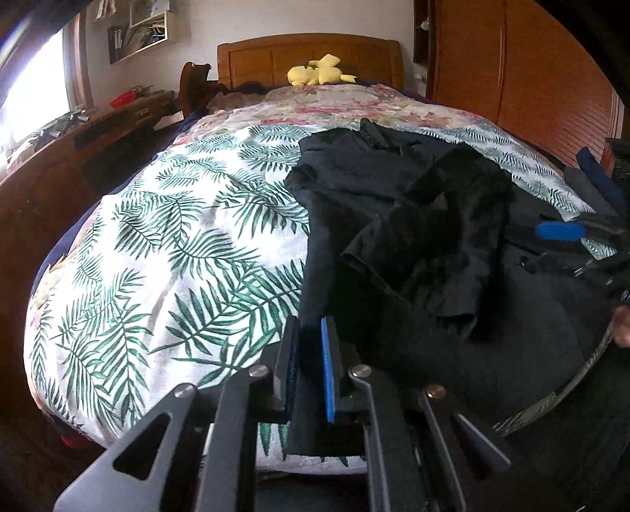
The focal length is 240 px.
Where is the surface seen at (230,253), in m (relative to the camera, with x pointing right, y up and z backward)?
(-0.079, 0.008, -0.228)

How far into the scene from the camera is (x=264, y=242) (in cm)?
23.7

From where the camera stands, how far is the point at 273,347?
9.8 cm

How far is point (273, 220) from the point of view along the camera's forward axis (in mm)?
262

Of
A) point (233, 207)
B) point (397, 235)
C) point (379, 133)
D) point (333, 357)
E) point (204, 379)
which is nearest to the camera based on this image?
point (333, 357)

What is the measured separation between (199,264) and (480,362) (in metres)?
0.251

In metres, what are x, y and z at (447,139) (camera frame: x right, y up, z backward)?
(0.416, 0.373, -0.586)

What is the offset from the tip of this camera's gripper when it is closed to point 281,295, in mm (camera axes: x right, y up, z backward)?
(-23, 8, -57)

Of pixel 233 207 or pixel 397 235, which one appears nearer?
pixel 397 235

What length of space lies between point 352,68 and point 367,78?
0.147 m

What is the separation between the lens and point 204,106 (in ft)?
3.535

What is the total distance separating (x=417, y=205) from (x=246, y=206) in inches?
7.68

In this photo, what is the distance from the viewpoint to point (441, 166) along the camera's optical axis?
0.336 m

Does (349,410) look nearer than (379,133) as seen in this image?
Yes

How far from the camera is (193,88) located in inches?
36.89

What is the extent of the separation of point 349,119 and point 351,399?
871 millimetres

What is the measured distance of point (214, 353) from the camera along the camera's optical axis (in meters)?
0.149

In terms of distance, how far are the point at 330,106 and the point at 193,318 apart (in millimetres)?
1160

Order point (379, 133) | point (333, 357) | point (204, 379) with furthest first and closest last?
point (379, 133)
point (204, 379)
point (333, 357)

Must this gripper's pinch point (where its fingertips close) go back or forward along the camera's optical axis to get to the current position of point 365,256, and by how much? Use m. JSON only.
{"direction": "forward", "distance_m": 0.026}

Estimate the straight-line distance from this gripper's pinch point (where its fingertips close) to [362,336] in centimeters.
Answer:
3.4

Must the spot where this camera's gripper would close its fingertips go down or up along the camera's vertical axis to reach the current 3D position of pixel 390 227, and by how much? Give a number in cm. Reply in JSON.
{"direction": "up", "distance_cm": 6.0}

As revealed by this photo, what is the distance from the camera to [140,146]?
1.047 metres

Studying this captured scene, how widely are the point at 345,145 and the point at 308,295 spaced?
410 mm

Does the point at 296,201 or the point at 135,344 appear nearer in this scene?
the point at 135,344

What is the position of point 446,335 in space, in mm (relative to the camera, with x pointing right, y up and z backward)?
(90, -49, -137)

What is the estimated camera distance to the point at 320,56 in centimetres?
133.4
